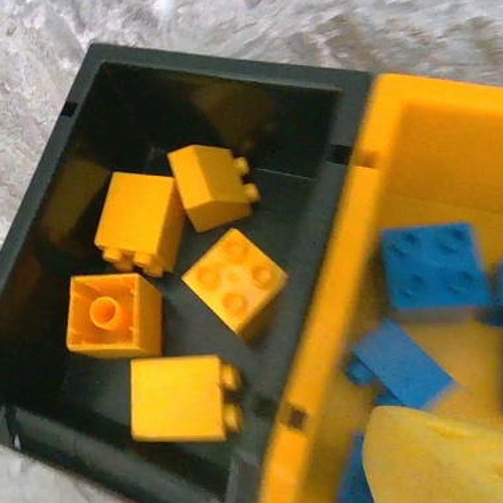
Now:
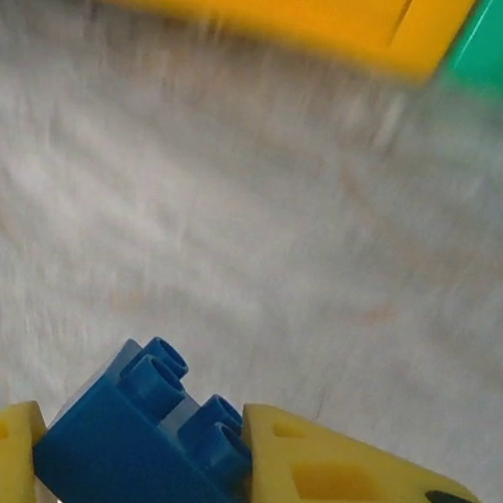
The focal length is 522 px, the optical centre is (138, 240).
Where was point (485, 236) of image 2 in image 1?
out of view
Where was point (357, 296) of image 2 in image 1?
out of view
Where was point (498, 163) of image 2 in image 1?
out of view
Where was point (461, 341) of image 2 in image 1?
out of view
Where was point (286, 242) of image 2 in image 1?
out of view
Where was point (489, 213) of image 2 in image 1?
out of view
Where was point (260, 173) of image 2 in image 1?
out of view
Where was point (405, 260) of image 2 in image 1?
out of view
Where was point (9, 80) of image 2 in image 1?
out of view
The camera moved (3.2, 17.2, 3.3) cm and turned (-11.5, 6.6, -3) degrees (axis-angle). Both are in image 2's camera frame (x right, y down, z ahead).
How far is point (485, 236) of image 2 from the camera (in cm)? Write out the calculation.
In image 1: out of view, so can't triangulate
Estimated depth: about 16.9 cm
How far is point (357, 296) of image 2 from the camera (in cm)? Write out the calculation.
In image 1: out of view, so can't triangulate
Estimated depth: about 17.4 cm
